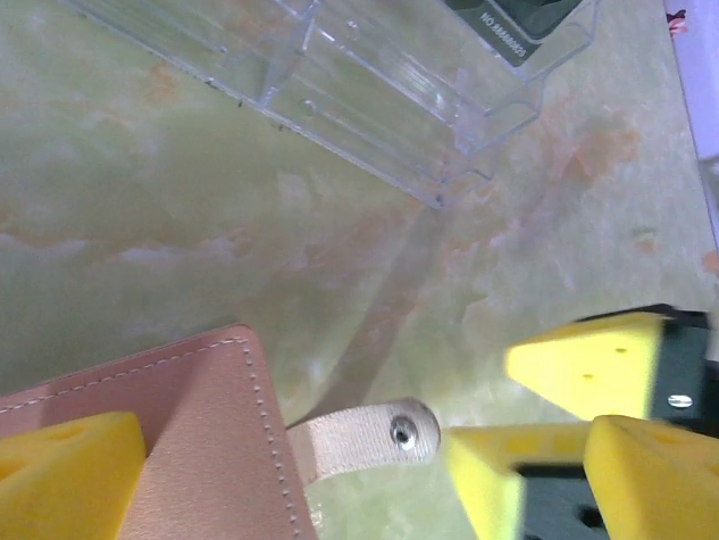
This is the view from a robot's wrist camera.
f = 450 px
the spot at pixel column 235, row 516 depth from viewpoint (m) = 0.10
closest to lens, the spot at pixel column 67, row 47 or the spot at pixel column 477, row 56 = spot at pixel column 67, row 47
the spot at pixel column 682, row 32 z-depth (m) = 0.53
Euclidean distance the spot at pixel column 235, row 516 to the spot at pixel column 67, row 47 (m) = 0.14
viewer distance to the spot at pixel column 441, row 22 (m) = 0.24
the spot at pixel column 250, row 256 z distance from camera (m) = 0.16
